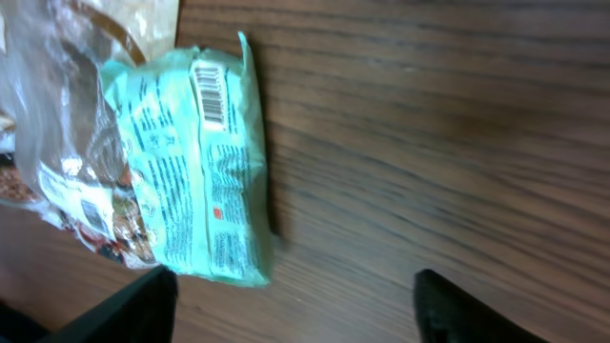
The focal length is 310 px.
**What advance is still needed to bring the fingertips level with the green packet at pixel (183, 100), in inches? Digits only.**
2.5

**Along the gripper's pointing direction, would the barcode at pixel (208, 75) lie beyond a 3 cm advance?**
Yep.

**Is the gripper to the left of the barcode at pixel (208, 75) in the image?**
Nope.

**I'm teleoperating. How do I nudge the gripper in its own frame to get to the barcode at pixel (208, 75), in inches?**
left by 1.6, up by 2.1, forward by 2.4

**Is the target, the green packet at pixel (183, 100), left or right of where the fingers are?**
left

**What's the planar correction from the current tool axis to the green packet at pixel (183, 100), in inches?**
left by 2.1, up by 1.7

